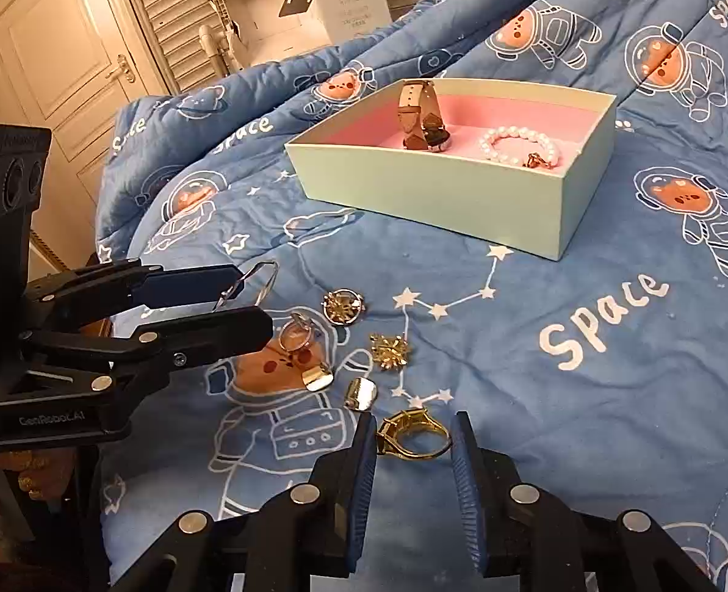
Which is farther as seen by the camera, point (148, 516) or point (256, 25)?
point (256, 25)

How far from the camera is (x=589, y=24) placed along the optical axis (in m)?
0.23

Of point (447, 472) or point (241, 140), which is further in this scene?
point (241, 140)

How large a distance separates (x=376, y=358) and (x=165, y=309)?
14.4cm

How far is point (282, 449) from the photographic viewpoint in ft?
0.46

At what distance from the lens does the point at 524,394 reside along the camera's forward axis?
0.426 feet

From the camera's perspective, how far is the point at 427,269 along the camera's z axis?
0.632 ft

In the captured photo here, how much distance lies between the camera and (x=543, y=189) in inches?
5.79

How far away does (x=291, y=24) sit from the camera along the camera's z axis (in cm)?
111.5

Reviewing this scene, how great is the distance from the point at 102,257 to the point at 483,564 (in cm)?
48.7

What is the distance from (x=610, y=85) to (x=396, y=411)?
338mm

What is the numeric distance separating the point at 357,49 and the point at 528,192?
342mm

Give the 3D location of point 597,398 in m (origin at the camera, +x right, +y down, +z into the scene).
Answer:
(0.087, 0.038, 0.117)

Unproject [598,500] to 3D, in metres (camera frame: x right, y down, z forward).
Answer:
(0.076, 0.067, 0.093)

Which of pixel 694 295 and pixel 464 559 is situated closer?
pixel 464 559

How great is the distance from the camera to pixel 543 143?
0.25m

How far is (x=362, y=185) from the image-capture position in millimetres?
233
